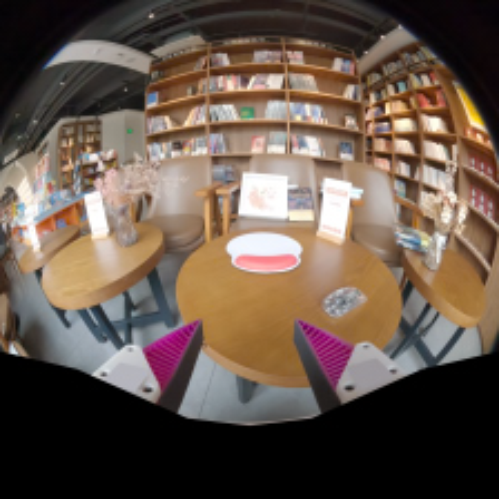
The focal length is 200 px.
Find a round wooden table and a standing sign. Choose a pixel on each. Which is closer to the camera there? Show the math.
Round wooden table: at (223, 301), depth ≈ 40.4 cm
Standing sign: at (263, 197), depth ≈ 120.6 cm
Comparison: 40.4 < 120.6
Closer: round wooden table
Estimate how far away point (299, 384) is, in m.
0.257
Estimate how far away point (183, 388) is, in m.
0.087
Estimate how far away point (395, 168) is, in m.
2.378
